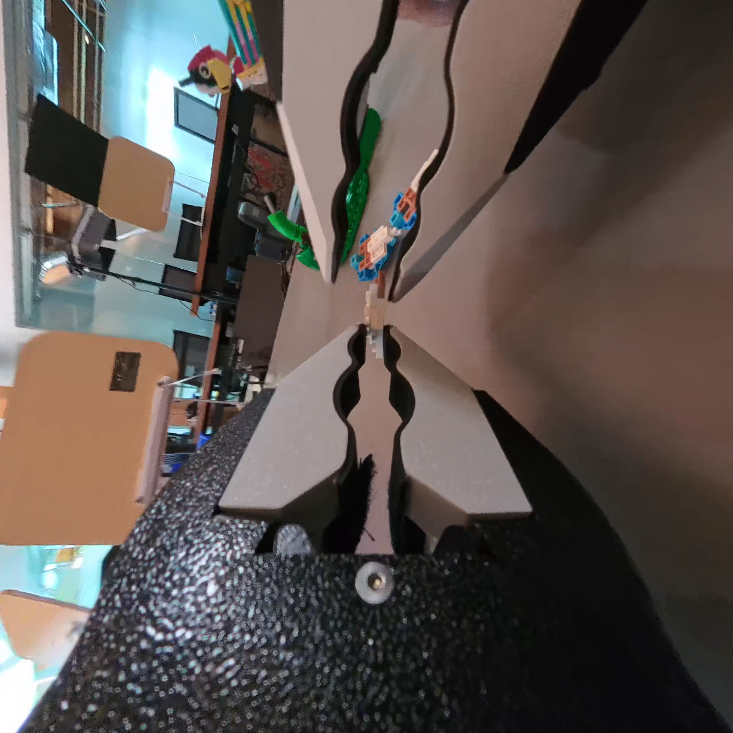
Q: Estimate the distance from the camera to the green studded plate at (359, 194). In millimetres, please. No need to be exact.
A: 303
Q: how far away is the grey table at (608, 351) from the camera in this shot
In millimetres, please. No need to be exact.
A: 103
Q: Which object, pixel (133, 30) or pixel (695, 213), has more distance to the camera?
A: pixel (133, 30)
